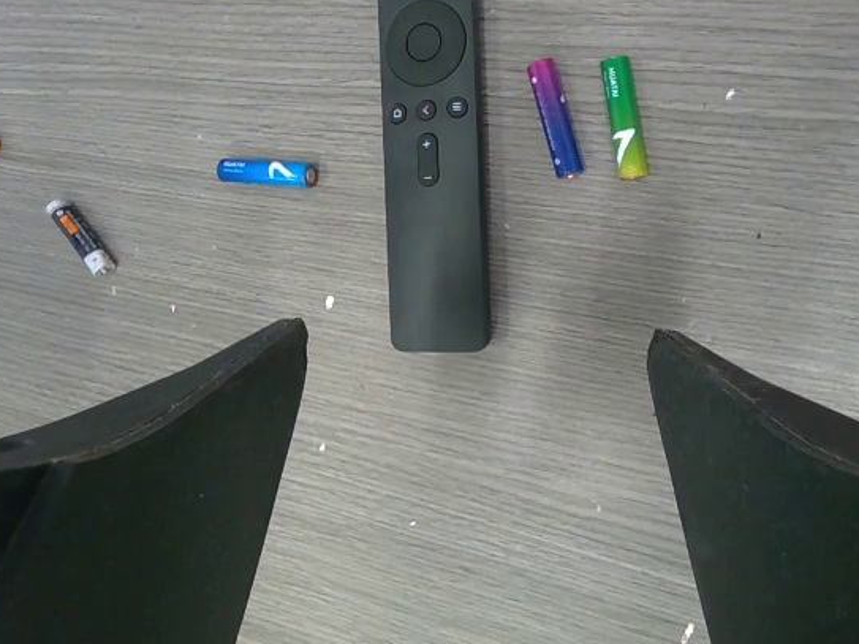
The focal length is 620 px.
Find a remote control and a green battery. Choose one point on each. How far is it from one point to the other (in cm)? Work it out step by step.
Remote control: at (434, 154), depth ~ 22.7 cm
Green battery: at (622, 117), depth ~ 21.3 cm
Offset across the image ~ 6.7 cm
Depth offset = 22.7 - 21.3 = 1.4 cm
Total distance = sqrt(offset across the image**2 + depth offset**2) = sqrt(6.7**2 + 1.4**2) = 6.8 cm
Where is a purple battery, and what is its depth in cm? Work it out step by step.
Pixel: (556, 117)
Edges: (539, 61), (571, 177)
Size in the image = sqrt((571 - 539)**2 + (177 - 61)**2) = 120 px
Actual size ~ 4.3 cm
Depth = focal length * actual size / size in the image = 620 * 4.3 / 120 = 22.2 cm
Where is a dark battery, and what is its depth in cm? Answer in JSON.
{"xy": [81, 238], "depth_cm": 28.2}
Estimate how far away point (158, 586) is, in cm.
8.4
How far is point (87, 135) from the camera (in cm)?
28.9
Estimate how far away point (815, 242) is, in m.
0.207
